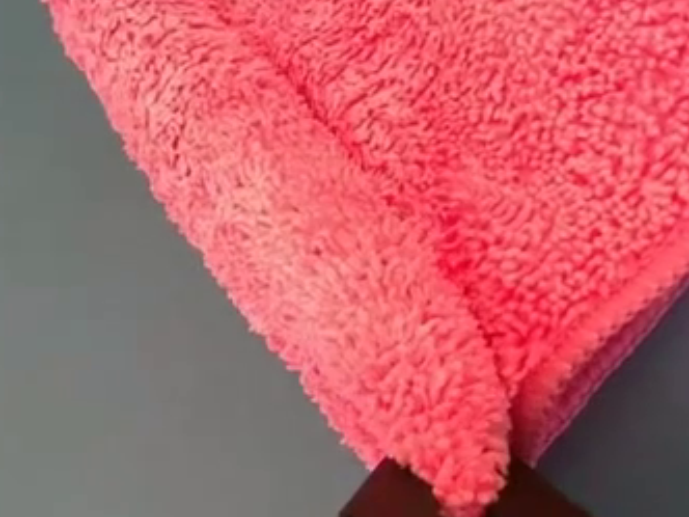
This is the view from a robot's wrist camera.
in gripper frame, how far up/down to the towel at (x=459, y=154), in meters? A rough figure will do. 0.05 m up.
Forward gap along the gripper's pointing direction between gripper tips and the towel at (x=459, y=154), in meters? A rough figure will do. Approx. 0.03 m.
